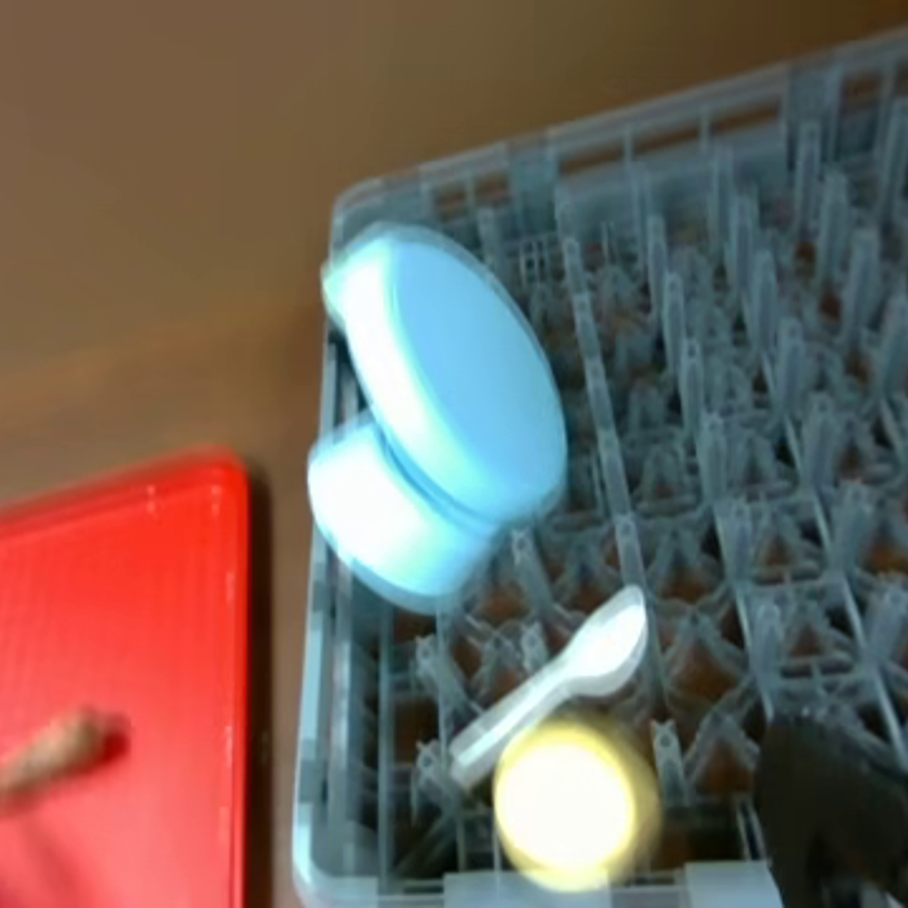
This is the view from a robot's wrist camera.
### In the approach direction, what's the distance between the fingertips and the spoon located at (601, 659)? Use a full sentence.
Along the tool axis, the spoon located at (601, 659) sits beyond the tool tip by 232 mm.

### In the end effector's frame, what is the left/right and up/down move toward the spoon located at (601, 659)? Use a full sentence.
The alignment correction needed for the spoon located at (601, 659) in gripper coordinates is 107 mm to the right and 172 mm down.

